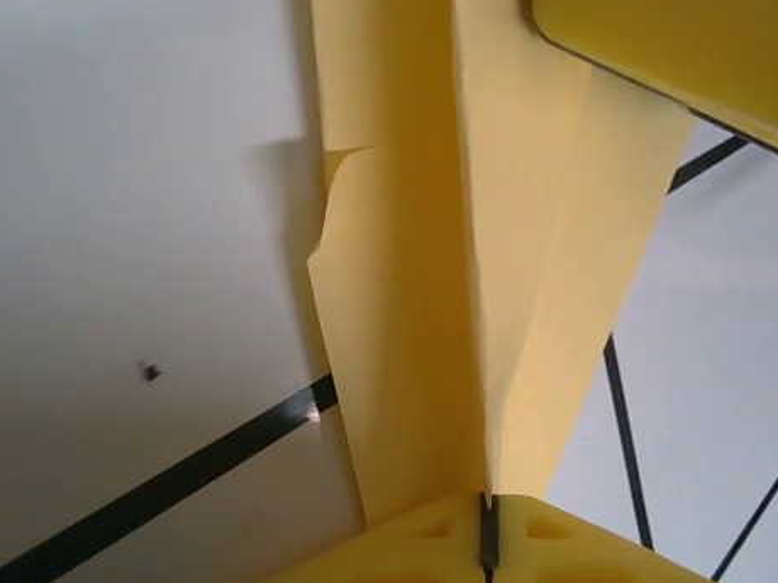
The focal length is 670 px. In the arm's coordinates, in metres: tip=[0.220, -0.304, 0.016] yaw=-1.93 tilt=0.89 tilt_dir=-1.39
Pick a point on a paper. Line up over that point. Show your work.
Paper: at (424, 214)
Where the gripper would land: (450, 514)
Offset right in the picture ≈ -0.010 m
Offset up in the picture ≈ 0.044 m
Picture right, in the arm's axes = (cos(yaw), sin(yaw)) = (cos(-1.93), sin(-1.93)) = (-0.352, -0.936)
Picture up, in the arm's axes = (-sin(yaw), cos(yaw)) = (0.936, -0.352)
Move = offset right * picture right + offset up * picture up = -0.010 * (-0.352, -0.936) + 0.044 * (0.936, -0.352) = (0.045, -0.006) m
Goal = tip + move = (0.220, -0.304) + (0.045, -0.006) = (0.265, -0.310) m
Length of the move = sqrt(0.045^2 + (-0.006)^2) = 0.045 m
Lined up before the move (within 0.02 m)? 0.045 >= 0.02, so no
